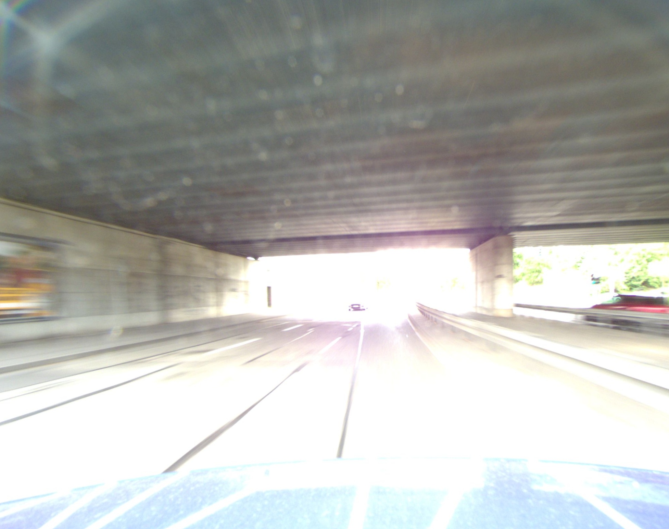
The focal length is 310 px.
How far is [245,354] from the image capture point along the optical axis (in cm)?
970

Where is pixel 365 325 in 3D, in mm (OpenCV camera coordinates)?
(1835, 3487, 17478)

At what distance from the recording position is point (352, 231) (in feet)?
57.1

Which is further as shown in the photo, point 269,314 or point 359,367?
point 269,314

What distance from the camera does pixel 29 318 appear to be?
1201 centimetres

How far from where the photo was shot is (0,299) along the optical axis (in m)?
11.4

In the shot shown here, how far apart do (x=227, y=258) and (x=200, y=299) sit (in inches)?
179

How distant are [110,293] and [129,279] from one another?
4.09 feet

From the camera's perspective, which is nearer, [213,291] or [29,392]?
[29,392]

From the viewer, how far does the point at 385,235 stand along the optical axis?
66.7 ft

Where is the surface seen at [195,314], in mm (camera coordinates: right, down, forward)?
(-8569, 3211, 20637)

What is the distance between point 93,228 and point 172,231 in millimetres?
3947

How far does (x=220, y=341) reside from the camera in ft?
39.1

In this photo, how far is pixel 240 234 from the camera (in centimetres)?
1949

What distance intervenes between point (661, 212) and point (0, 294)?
83.5 feet

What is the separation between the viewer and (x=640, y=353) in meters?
6.18

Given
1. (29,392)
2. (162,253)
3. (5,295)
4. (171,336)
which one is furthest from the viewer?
(162,253)

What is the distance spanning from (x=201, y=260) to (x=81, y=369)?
545 inches

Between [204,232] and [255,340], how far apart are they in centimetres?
802

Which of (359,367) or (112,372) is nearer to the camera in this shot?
(359,367)

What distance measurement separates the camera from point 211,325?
18.5m

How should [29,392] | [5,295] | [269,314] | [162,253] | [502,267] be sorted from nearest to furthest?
1. [29,392]
2. [5,295]
3. [502,267]
4. [162,253]
5. [269,314]

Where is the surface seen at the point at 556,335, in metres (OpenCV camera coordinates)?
(7.33, 2.30, 9.26)
